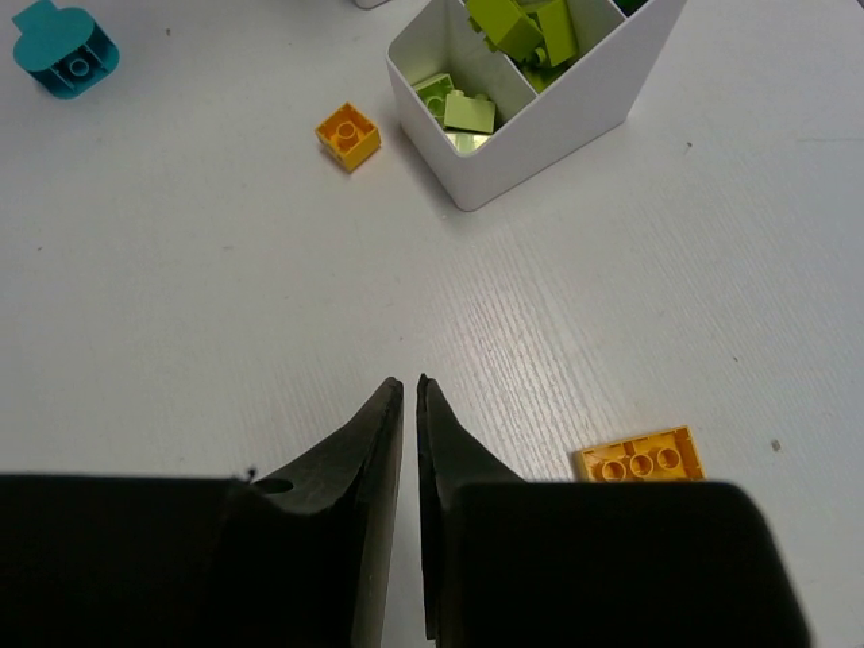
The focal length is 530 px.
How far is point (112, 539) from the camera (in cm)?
3.2
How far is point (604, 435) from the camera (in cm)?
32.4
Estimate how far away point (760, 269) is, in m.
0.34
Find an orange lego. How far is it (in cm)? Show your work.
Pixel: (664, 455)
Edge pixels: (573, 455), (697, 453)
Size in pixels = sqrt((697 - 573)**2 + (455 - 453)**2) = 124 px
True size ~ 6.9 cm
Depth = focal length * true size / size in pixels = 530 * 6.9 / 124 = 29.5 cm
